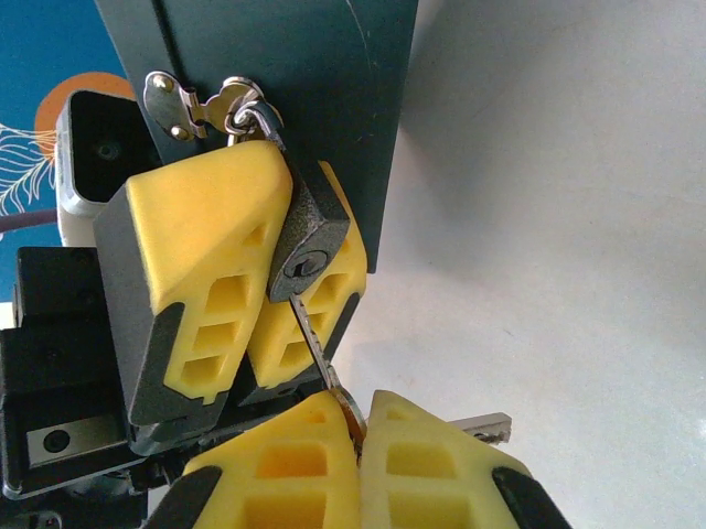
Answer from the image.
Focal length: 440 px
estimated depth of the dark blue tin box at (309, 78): 10.6 cm.
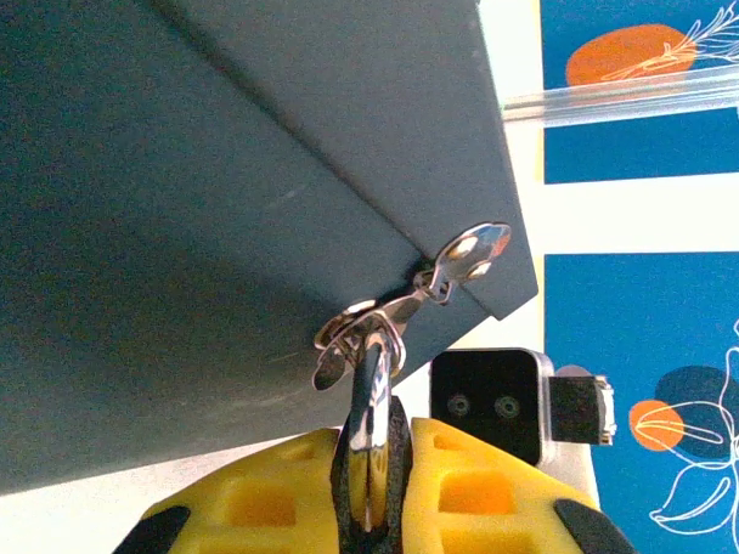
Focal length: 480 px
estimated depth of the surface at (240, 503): 6.7 cm.
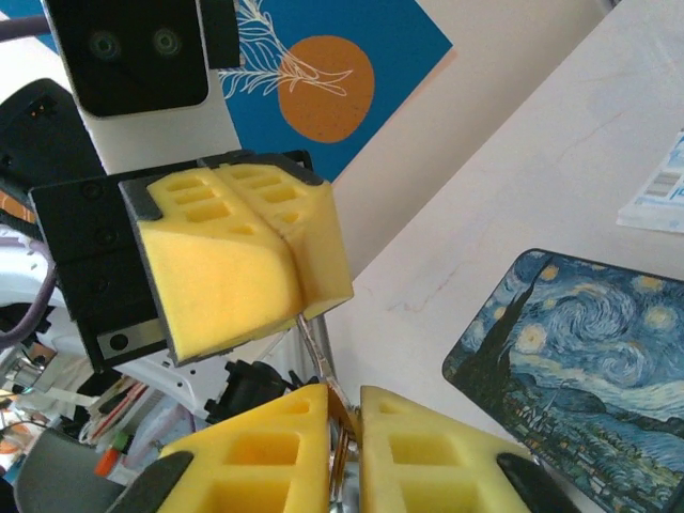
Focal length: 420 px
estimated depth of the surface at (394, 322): 56.5 cm.
